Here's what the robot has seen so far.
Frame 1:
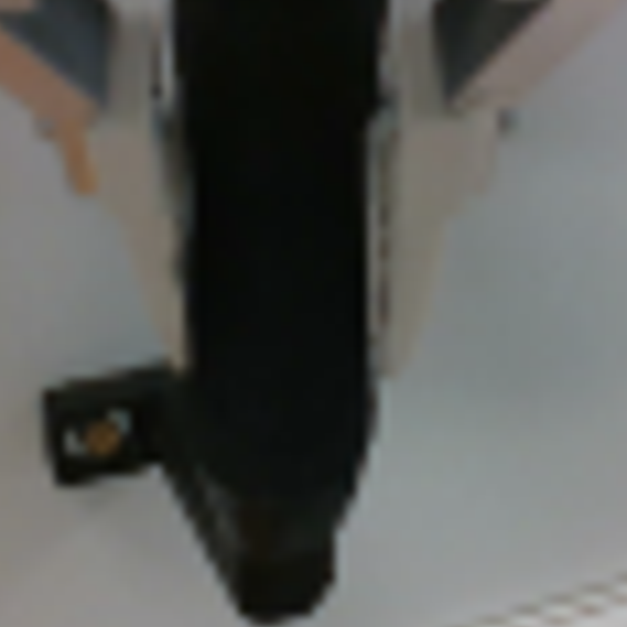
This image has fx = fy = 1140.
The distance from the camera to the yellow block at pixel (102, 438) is 0.228 meters.
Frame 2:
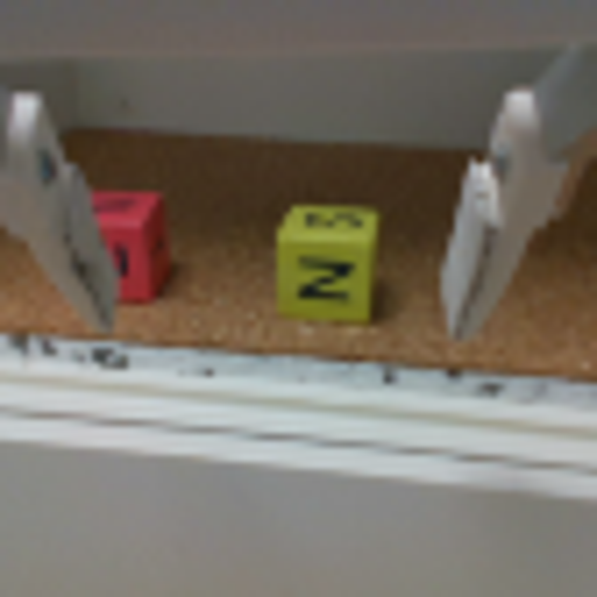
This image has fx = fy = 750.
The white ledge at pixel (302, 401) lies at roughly 0.247 meters from the camera.
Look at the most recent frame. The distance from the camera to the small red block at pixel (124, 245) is 0.280 meters.
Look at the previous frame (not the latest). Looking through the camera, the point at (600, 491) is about 0.321 meters away.
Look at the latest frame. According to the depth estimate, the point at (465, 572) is 0.190 meters from the camera.
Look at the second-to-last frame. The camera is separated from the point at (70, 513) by 0.243 meters.
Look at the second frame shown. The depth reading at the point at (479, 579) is 0.190 meters.
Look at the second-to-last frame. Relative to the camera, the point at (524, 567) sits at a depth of 0.320 meters.
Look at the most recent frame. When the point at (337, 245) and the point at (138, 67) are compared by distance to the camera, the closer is the point at (337, 245).
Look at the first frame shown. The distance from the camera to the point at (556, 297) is 0.277 meters.
